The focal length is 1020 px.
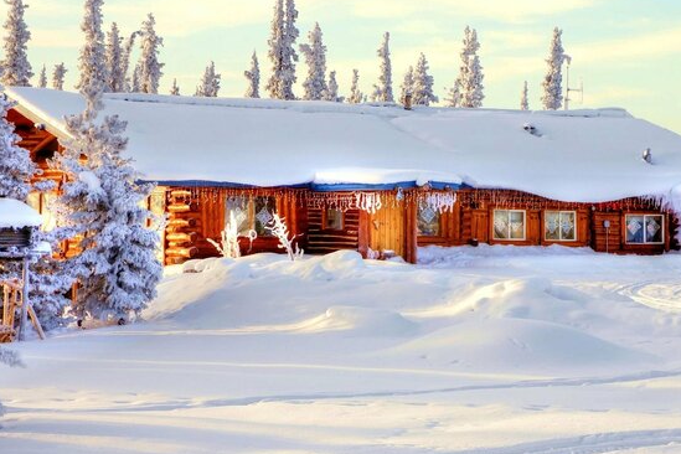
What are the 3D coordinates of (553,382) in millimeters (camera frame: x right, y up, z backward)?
(2604, -1900, -12464)

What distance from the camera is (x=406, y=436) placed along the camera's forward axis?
895 cm

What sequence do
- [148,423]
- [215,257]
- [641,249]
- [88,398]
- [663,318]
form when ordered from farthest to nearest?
[641,249]
[215,257]
[663,318]
[88,398]
[148,423]

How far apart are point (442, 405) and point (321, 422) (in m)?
1.64

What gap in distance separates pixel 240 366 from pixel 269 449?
17.7 ft

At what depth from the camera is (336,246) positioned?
31.2 m

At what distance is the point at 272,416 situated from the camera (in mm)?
10156

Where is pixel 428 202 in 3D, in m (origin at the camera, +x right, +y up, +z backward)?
(2.57, 0.71, -29.77)

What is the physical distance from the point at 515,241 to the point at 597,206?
296cm

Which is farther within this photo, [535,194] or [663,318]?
[535,194]

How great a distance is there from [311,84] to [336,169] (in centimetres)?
4348

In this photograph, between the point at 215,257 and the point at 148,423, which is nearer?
the point at 148,423

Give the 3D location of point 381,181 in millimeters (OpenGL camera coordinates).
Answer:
(1150, 1273, -28614)

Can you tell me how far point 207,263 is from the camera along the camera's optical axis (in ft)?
86.3

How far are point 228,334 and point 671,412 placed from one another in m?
8.82

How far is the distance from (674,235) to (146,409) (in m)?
28.3

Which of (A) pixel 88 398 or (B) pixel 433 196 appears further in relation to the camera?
(B) pixel 433 196

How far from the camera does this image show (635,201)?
111 ft

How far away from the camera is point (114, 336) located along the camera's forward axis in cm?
1737

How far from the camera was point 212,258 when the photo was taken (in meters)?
27.3

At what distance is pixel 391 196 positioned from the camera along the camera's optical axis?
29402 mm

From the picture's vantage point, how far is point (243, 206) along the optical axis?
30749 mm

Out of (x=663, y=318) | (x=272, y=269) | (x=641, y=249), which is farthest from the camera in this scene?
(x=641, y=249)
